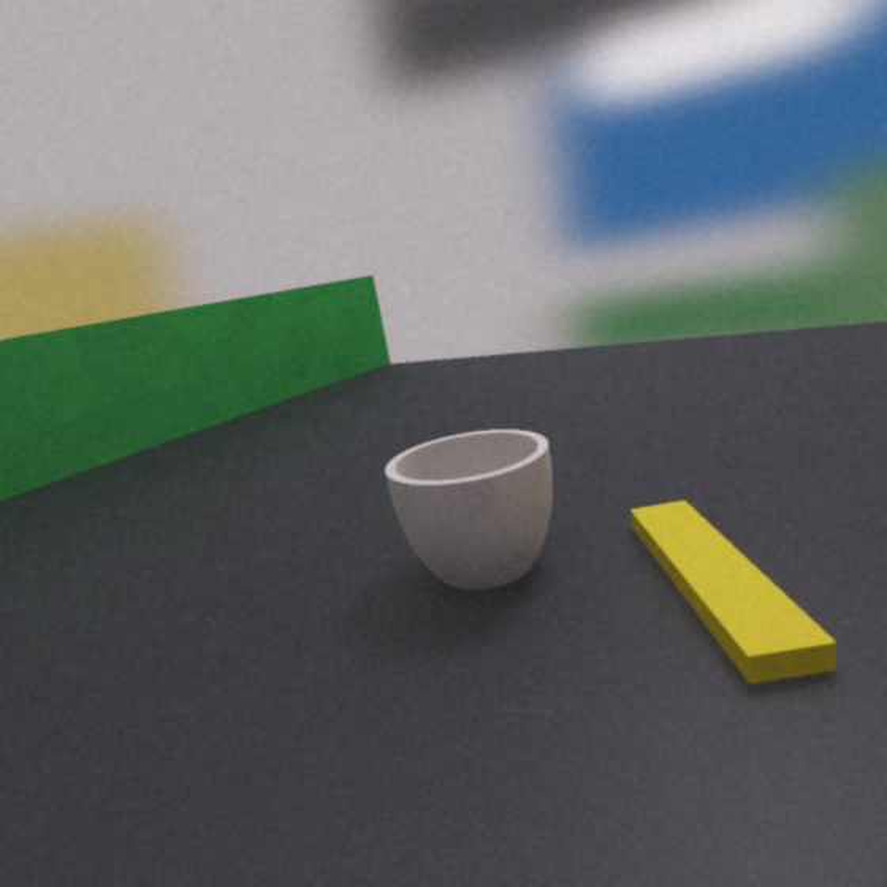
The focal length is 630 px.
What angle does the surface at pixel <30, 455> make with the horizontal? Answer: about 90°
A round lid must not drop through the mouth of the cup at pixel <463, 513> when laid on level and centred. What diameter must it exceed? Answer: about 62 millimetres
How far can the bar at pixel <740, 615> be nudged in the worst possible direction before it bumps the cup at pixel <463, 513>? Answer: about 40 millimetres
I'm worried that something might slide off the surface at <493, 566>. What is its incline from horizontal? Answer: about 66°
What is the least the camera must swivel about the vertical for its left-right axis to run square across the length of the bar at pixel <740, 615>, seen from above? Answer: about 2°
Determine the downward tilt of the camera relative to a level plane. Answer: about 15°
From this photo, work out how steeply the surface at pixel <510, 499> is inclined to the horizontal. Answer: about 87°
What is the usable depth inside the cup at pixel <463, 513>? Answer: about 50 millimetres
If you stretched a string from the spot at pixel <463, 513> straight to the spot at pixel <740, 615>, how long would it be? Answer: about 99 millimetres
